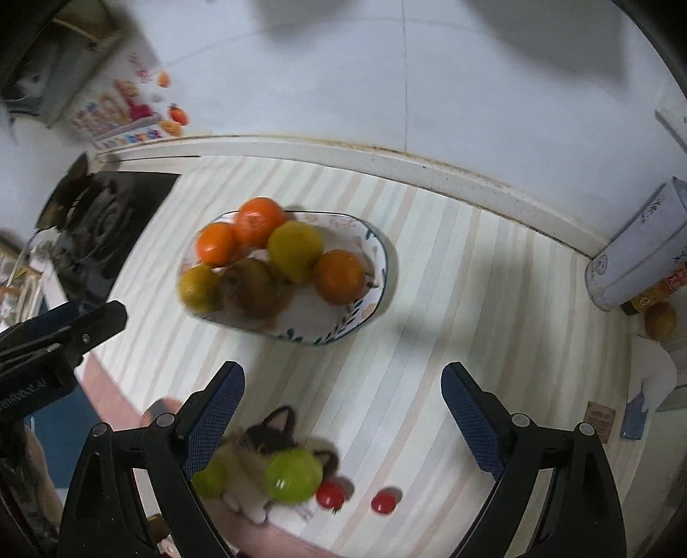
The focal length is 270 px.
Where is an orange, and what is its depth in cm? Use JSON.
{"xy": [339, 272], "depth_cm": 24.7}
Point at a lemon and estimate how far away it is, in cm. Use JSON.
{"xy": [294, 245], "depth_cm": 26.1}
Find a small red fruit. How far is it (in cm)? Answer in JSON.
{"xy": [330, 495], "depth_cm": 20.4}
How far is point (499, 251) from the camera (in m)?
0.290
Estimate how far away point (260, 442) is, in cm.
25.2
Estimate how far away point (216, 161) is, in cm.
43.6
